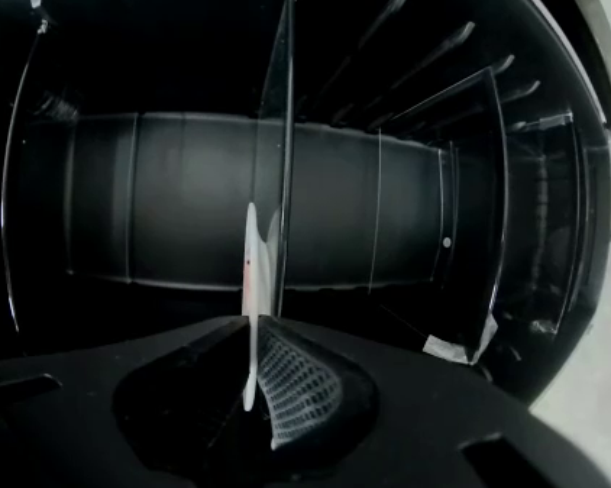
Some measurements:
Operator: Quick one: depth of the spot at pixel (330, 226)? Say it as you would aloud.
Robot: thirty-eight centimetres
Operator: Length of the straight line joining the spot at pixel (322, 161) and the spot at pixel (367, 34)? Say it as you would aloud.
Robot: twenty-two centimetres
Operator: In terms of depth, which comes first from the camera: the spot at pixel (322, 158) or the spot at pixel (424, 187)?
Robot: the spot at pixel (322, 158)
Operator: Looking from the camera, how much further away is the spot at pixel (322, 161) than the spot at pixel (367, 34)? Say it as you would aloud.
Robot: twenty-one centimetres
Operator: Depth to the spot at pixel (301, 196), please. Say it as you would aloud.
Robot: thirty-six centimetres
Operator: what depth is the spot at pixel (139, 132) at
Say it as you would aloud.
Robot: twenty-five centimetres
